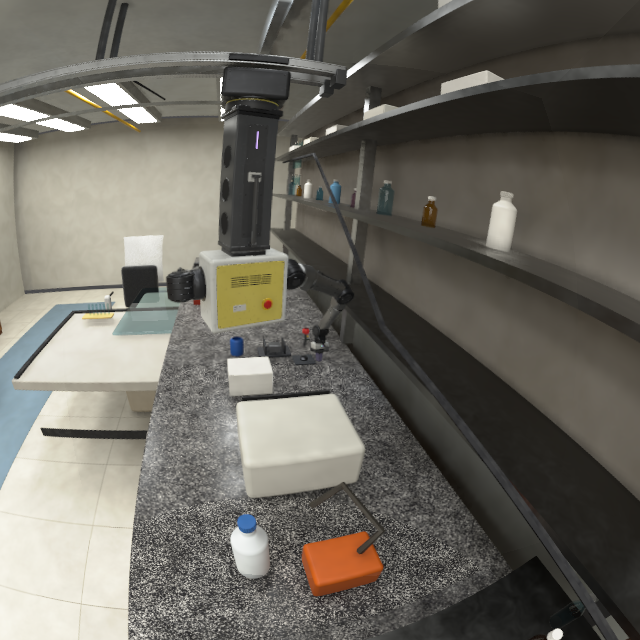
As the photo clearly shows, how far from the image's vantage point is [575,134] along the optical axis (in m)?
0.72

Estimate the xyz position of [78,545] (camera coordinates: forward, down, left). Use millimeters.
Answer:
(1347, 1453, 1556)

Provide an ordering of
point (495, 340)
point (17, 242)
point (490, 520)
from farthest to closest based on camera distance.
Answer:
point (17, 242), point (490, 520), point (495, 340)

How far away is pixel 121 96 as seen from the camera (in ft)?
9.03

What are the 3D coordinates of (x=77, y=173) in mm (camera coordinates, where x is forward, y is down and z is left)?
(4805, -2905, 4808)

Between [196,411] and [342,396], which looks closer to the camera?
[196,411]

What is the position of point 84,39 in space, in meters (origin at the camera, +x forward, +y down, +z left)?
(0.844, -1.321, 1.109)

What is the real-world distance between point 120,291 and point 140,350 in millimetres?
4299

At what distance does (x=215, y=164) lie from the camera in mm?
5643

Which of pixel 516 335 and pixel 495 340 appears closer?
pixel 516 335

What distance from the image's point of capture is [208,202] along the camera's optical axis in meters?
5.91

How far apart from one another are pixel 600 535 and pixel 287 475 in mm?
1025

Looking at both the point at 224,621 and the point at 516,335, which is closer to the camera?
the point at 224,621

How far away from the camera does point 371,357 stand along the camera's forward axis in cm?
300.4

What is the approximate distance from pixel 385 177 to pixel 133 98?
345.6cm

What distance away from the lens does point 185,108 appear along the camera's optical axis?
4318mm

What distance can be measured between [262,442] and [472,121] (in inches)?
57.30

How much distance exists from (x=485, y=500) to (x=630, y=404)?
1196mm

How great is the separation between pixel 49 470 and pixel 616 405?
3388 millimetres

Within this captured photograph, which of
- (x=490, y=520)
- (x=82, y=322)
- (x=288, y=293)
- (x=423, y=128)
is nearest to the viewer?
(x=423, y=128)

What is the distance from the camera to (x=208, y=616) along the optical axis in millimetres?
652

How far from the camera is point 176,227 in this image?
5.91 m

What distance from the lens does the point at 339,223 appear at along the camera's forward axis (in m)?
2.89
